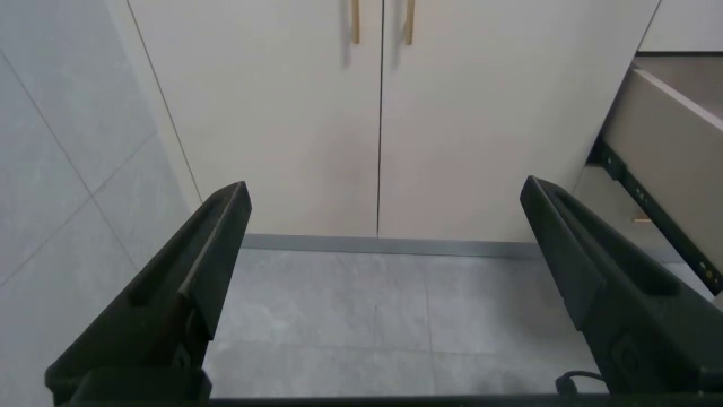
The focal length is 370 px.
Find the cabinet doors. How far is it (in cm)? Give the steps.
Pixel: (372, 103)
Edges: (172, 118), (379, 118)
Size in pixels = 379 - 172 = 207 px
True size: about 38.5 cm
Depth = focal length * true size / size in pixels = 370 * 38.5 / 207 = 68.8 cm
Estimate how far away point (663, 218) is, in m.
0.53
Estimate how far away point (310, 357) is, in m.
0.76
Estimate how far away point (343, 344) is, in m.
0.78
